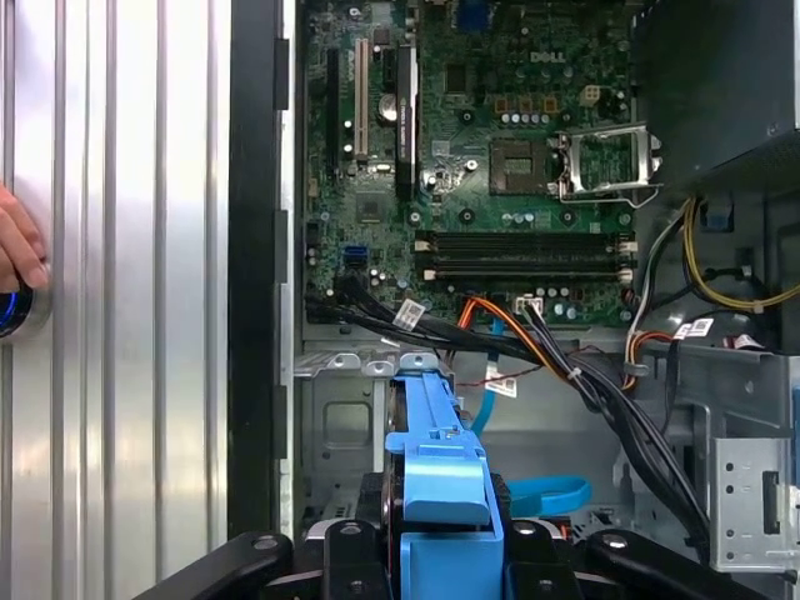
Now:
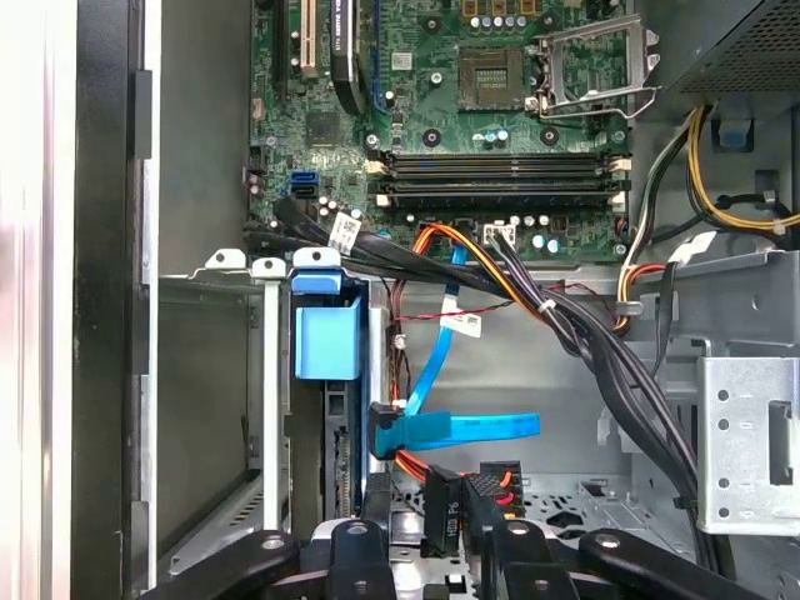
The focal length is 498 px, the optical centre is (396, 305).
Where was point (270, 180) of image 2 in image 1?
[324, 251]
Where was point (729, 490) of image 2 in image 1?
[734, 539]
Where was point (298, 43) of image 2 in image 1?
[351, 132]
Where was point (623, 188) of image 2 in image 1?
[630, 266]
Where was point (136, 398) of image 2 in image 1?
[277, 477]
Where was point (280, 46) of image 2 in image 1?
[333, 132]
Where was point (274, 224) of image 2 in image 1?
[330, 293]
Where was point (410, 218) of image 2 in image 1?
[451, 288]
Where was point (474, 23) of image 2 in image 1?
[505, 118]
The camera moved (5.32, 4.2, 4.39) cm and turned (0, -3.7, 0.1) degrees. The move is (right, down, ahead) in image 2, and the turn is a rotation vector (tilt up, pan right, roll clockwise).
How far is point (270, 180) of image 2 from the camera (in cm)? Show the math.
Match in image 1: (324, 251)
Lens distortion: small
With the camera's turn undone = (324, 251) rotated by (0, 3.7, -0.1) degrees = (356, 251)
Parallax in x = 356 - 270 = 86 px
Pixels from centre = 356 - 396 = -40 px
Depth = (focal length * move right - pixels from centre * move ahead) / parallax = (498 * 5.32 - (-40) * 4.39) / 86 = (2649.36 - (-175.6)) / 86 = 2824.96 / 86 = 32.8 cm
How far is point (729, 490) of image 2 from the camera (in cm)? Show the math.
Match in image 1: (734, 539)
Lens distortion: small
With the camera's turn undone = (734, 539) rotated by (0, 3.7, -0.1) degrees = (784, 550)
Parallax in y = 550 - 490 = 60 px
Pixels from centre = 550 - 305 = 245 px
Depth = (focal length * move down - pixels from centre * move ahead) / parallax = (498 * 4.2 - 245 * 4.39) / 60 = (2091.6 - 1075.55) / 60 = 1016.05 / 60 = 16.9 cm
